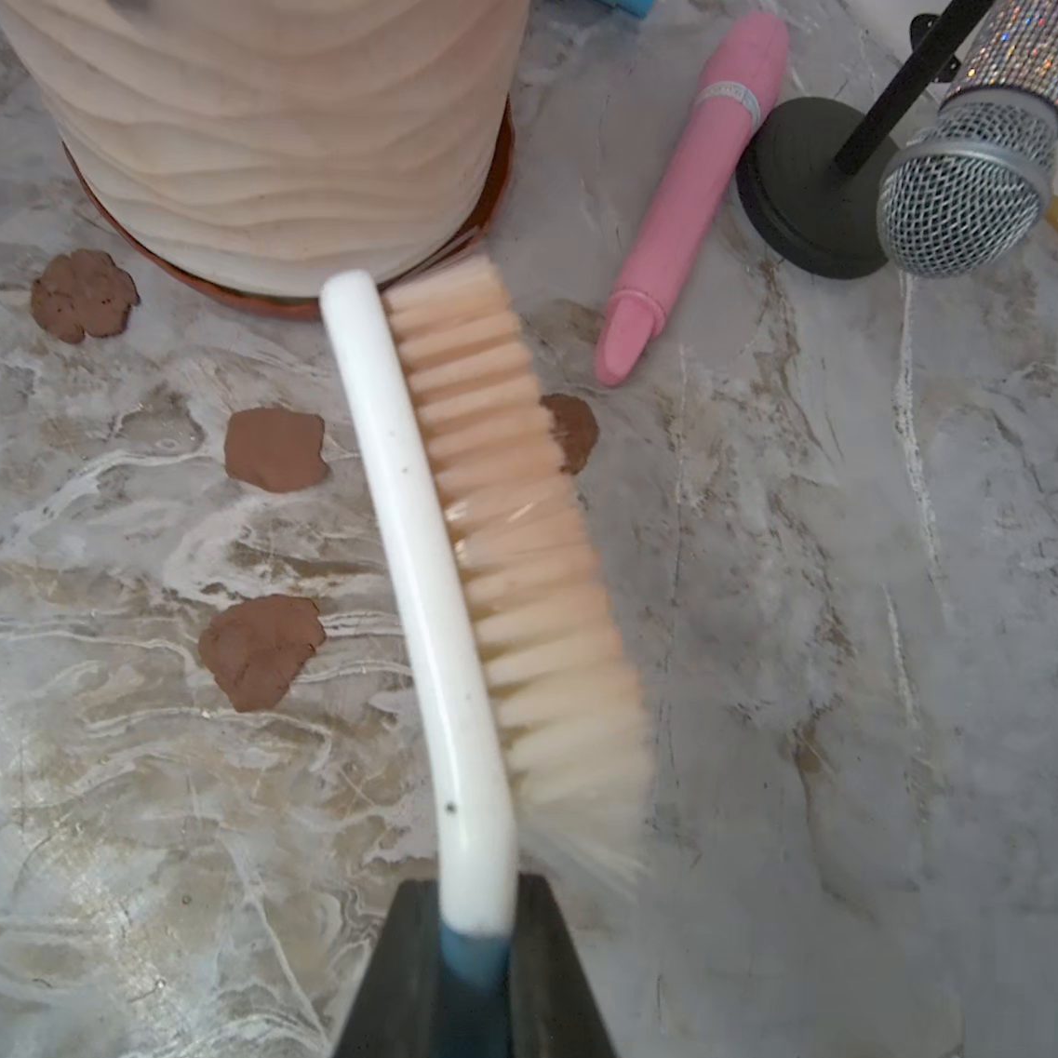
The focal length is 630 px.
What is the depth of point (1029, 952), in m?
0.293
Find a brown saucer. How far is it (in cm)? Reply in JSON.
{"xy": [261, 304], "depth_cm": 29.2}
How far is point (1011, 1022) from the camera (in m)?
0.283
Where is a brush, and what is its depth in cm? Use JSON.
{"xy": [491, 529], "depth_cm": 9.5}
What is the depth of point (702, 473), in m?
0.325
